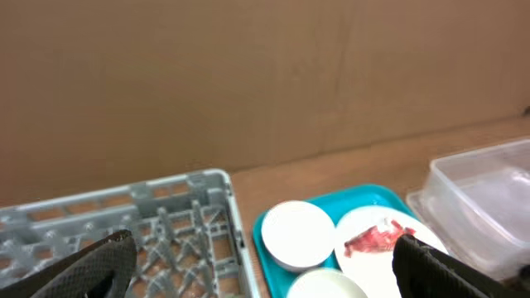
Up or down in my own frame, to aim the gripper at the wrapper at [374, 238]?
Down.
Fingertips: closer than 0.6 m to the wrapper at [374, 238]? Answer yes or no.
Yes.
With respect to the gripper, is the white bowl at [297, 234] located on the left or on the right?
Right.
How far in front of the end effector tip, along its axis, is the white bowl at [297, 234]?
0.266 m.
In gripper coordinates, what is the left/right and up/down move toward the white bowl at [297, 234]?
0.053 m to the right, 0.248 m down.
